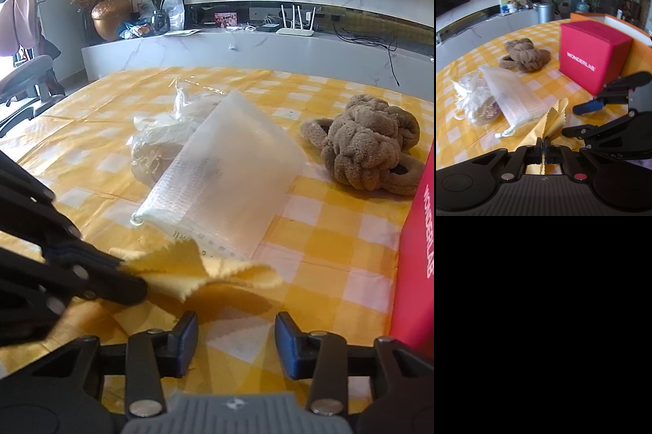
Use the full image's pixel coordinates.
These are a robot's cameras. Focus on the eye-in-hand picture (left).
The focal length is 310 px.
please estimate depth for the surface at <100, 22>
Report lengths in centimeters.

173.7 centimeters

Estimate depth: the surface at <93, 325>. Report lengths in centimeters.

16.5 centimeters

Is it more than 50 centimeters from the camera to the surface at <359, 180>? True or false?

false

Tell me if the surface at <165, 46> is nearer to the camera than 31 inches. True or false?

false

